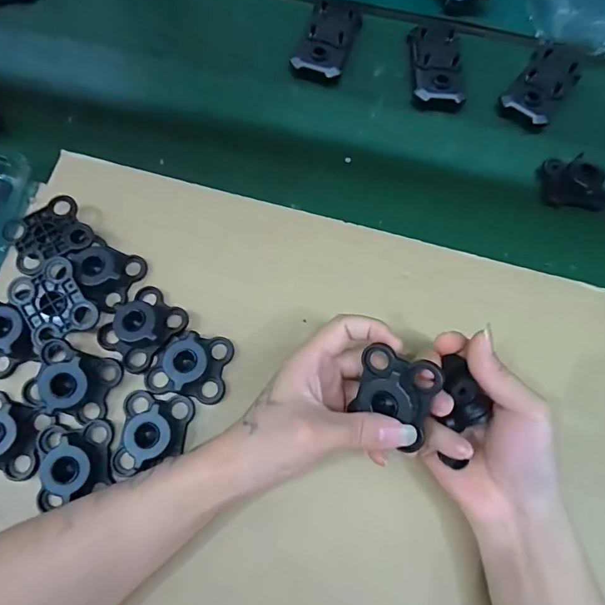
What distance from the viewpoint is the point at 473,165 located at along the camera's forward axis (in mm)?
422

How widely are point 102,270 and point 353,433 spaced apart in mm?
227

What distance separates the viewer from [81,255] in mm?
317

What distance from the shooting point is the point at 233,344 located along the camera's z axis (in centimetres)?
32.0

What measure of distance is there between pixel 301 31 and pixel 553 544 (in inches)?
20.01

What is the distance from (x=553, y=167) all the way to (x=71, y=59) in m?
0.506

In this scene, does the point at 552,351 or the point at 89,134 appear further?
the point at 89,134

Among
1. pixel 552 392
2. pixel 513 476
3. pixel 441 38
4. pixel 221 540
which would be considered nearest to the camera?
pixel 513 476

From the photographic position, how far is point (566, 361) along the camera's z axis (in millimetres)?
329

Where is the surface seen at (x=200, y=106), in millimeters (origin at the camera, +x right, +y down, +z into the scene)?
(-107, -204, 435)

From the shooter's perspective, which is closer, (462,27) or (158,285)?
(158,285)

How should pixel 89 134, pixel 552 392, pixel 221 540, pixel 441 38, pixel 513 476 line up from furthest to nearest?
pixel 441 38 → pixel 89 134 → pixel 552 392 → pixel 221 540 → pixel 513 476

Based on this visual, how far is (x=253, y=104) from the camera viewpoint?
435mm

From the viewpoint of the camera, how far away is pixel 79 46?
0.448 meters

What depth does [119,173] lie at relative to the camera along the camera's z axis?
0.344 metres

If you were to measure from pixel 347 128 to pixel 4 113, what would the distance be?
0.337m

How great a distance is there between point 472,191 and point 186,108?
0.995 feet

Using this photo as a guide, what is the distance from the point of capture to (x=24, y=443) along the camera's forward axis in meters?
0.288

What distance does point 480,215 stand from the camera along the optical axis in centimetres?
40.2

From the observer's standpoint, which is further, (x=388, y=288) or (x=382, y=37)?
(x=382, y=37)

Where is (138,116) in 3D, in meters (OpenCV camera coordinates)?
(-0.166, -0.186, 0.416)

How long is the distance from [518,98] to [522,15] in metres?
0.118

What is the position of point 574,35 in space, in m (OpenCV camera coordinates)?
(0.291, -0.285, 0.455)
